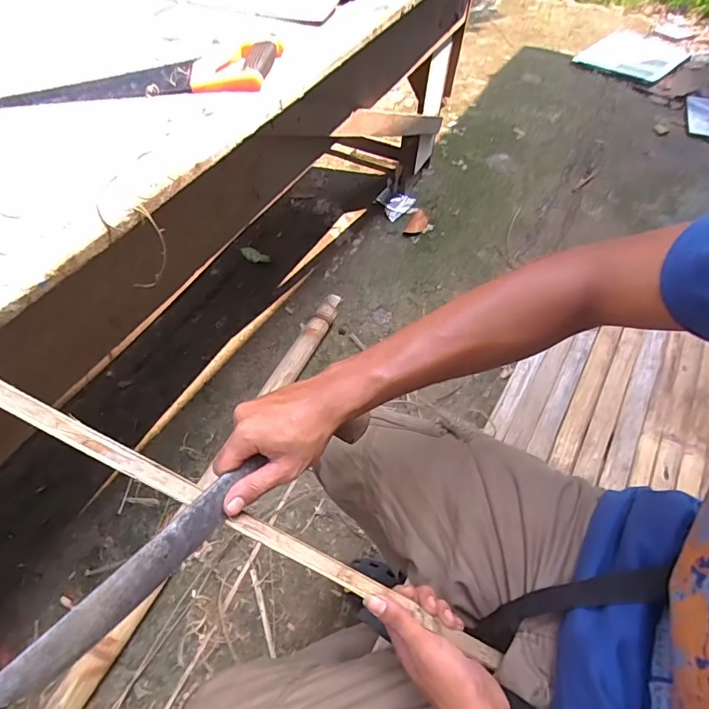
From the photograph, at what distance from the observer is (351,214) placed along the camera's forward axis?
156.7 centimetres

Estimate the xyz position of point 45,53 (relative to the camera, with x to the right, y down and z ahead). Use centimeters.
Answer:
(-49.9, -48.6, 72.2)

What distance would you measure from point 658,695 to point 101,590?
0.404 m

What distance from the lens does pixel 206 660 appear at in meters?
0.835

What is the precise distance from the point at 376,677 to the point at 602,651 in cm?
20.1

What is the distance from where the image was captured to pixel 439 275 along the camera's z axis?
4.835 feet

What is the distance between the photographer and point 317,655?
0.604 meters

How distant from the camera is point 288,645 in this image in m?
0.870

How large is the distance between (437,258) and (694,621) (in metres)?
1.270

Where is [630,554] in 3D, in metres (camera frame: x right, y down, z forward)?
(0.239, 0.174, 0.409)

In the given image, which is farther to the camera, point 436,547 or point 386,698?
point 436,547

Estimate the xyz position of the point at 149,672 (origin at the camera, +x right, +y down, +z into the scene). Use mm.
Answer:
(-381, 588, 840)

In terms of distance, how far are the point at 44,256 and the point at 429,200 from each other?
4.597 feet

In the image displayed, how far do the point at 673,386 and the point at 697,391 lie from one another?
1.21 inches

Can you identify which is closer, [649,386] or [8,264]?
[8,264]

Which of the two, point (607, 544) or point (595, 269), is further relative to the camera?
point (607, 544)

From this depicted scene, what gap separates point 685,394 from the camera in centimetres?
69.0

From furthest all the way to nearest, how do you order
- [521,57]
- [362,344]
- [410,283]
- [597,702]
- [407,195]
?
1. [521,57]
2. [407,195]
3. [410,283]
4. [362,344]
5. [597,702]

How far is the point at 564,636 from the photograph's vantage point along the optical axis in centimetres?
39.3

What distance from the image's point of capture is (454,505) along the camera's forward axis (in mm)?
501

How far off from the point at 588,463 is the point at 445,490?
0.791ft

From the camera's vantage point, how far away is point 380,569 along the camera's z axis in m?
0.882

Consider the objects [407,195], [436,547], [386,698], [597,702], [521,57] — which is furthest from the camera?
[521,57]
